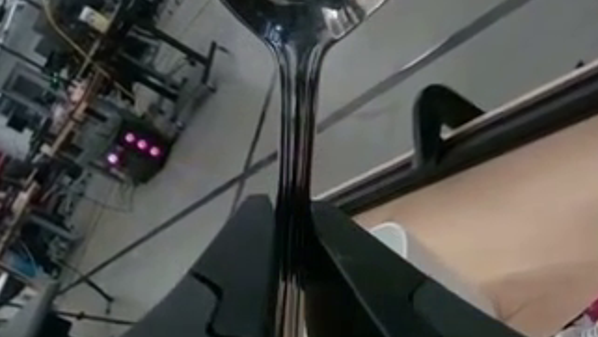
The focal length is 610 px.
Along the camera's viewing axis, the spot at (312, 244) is 91 millimeters out.
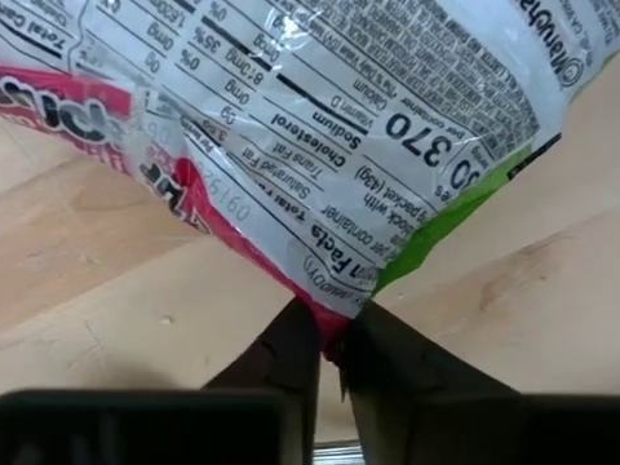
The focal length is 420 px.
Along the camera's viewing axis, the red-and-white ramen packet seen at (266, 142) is 77 millimeters out.
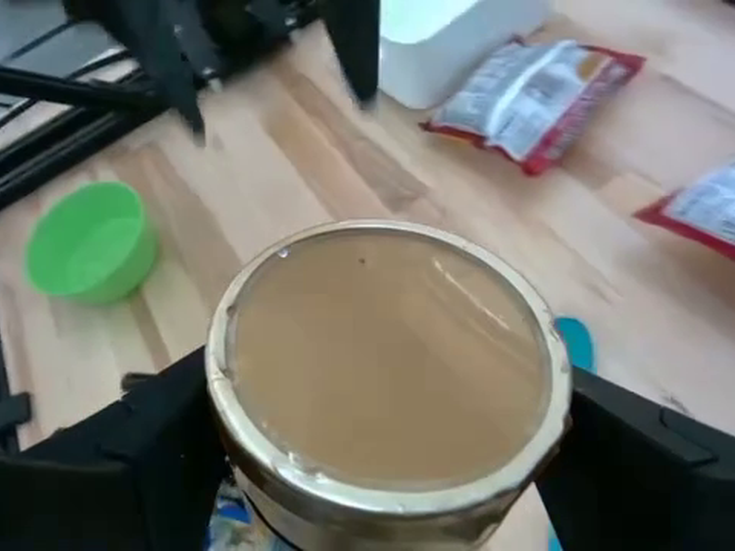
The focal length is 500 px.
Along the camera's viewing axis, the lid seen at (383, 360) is 82 millimeters out.
